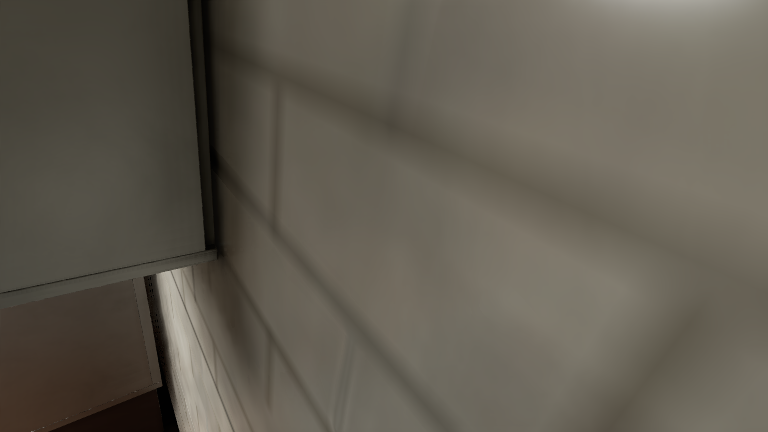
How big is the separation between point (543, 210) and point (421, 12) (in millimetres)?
74

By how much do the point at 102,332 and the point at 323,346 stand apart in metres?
1.283

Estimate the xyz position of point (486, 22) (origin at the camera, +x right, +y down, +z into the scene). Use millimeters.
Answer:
(28, -53, 96)

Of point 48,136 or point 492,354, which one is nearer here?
point 492,354

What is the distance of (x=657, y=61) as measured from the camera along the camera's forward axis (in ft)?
0.228

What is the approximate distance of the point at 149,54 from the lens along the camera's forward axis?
0.885 feet

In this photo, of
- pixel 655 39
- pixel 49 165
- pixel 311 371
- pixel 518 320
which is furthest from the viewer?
pixel 49 165

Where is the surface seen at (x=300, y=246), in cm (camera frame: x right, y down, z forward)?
(-5.2, 1.9, 21.6)

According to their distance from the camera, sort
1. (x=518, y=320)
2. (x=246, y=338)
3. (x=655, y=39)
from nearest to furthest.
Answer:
(x=655, y=39), (x=518, y=320), (x=246, y=338)

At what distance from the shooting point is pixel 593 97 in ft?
0.260

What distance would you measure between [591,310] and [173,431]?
75.68 inches

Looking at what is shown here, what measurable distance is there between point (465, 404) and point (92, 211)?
0.329 m

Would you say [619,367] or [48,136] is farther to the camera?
[48,136]

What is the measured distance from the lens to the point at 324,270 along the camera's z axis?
19.7 cm

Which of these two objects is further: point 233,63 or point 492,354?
point 233,63

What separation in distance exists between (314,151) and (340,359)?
4.64 inches

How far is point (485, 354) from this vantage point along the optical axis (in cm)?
11.6

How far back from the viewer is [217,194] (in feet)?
1.153

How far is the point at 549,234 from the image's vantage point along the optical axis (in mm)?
92

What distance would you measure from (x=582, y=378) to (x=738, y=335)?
1.40 inches

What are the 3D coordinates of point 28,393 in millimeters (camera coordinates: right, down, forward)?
(-1082, 540, 1061)

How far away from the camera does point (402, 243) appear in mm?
140

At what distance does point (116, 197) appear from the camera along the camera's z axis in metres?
0.299
